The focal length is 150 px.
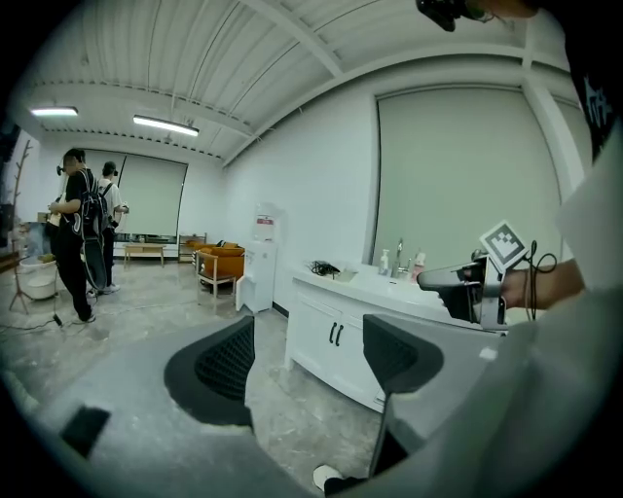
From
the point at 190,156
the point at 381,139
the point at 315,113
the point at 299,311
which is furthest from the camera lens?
the point at 190,156

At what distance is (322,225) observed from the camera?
1.342 metres

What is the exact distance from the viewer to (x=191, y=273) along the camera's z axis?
2420 millimetres

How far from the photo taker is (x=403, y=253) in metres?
1.023

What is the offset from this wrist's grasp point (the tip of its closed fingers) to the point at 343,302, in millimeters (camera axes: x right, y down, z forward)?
(137, 204, 542)

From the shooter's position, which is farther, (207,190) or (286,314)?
(207,190)

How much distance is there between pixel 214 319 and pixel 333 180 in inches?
73.88

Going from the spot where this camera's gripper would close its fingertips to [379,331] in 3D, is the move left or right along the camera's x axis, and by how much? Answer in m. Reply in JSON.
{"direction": "right", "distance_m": 0.027}

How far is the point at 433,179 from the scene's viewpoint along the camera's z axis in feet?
2.885

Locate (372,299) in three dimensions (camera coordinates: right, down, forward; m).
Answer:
(0.244, 0.211, 0.551)

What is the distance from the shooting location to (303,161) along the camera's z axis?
1.578 meters

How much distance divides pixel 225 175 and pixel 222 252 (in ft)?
10.193

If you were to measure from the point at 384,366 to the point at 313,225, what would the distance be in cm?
137.8

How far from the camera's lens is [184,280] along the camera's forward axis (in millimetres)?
2059

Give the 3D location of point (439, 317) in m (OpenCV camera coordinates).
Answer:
(0.448, 0.249, 0.391)

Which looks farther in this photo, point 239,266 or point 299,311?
point 239,266

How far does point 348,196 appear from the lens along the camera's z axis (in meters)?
1.186

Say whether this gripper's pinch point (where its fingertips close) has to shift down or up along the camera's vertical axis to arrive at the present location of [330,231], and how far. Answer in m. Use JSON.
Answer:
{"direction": "up", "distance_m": 0.186}

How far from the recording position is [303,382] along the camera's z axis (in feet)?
2.607

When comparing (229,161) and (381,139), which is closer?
(381,139)

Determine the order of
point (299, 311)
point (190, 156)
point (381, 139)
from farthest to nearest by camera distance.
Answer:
point (190, 156) > point (381, 139) > point (299, 311)

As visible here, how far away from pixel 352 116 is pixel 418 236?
1.323 metres

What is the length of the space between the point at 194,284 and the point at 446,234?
3.220 meters

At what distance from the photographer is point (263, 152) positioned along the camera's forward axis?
2266mm

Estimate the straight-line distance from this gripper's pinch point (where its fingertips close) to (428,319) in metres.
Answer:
0.557

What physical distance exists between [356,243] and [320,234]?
36.5 centimetres

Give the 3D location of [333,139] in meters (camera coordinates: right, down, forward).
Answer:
(0.221, -1.112, 1.313)
